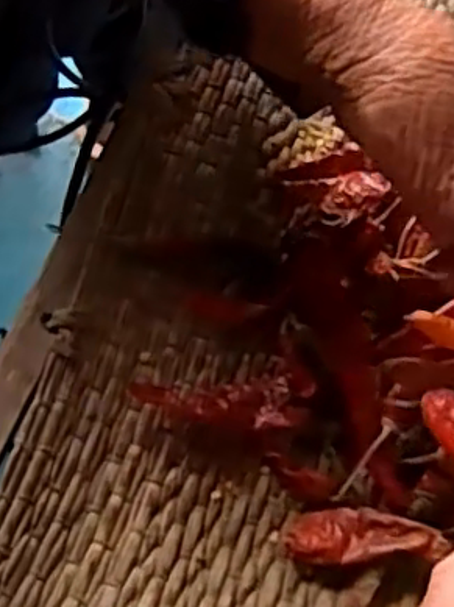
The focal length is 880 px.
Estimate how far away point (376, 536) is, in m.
0.323
